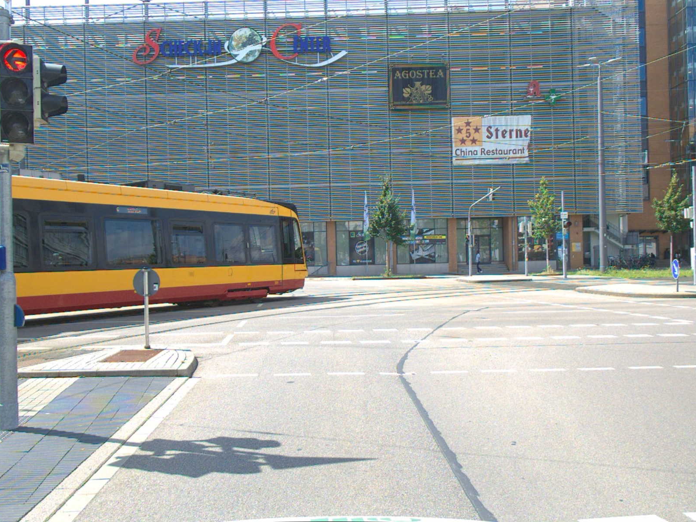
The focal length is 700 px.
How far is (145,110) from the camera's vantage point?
61.7 meters

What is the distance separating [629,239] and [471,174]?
16.2 metres

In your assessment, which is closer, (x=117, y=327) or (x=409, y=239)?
(x=117, y=327)

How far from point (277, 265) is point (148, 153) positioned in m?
42.1

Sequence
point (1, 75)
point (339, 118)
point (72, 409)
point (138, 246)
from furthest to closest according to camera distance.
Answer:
point (339, 118) > point (138, 246) > point (72, 409) > point (1, 75)

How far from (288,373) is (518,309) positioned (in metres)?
10.4

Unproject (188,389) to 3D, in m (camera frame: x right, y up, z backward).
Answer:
(-1.85, -1.42, -8.10)

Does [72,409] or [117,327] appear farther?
[117,327]

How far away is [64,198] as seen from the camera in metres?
16.7

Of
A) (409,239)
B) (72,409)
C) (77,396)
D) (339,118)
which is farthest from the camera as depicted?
(339,118)

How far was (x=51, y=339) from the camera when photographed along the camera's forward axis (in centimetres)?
1327

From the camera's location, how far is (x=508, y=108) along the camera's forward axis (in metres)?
62.0

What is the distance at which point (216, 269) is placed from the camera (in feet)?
69.0

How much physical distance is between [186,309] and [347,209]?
42.1 meters

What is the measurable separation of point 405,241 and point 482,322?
1551 inches

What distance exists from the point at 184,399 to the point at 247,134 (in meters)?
56.1

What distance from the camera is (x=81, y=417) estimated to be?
6.49m

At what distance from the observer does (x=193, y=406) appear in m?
7.02

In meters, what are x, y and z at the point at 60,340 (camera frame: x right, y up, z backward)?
(-5.41, -1.42, -13.08)

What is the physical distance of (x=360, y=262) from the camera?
62534mm

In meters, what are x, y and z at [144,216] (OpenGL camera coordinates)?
(-5.50, 1.14, -18.85)

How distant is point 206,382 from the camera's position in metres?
8.32

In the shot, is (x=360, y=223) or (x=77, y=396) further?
(x=360, y=223)
